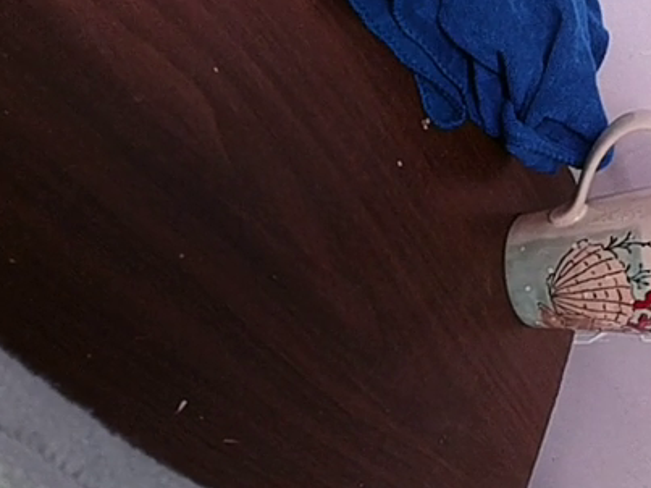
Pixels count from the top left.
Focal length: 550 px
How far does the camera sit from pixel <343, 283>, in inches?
Around 8.9 in.
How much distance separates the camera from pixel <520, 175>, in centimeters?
Around 34.6 cm.
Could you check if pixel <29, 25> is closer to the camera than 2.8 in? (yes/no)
No.
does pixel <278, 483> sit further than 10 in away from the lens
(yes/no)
No.
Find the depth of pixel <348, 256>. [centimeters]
Around 22.9 cm.
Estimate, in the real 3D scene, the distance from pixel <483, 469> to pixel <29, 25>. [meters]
Around 0.305 m.
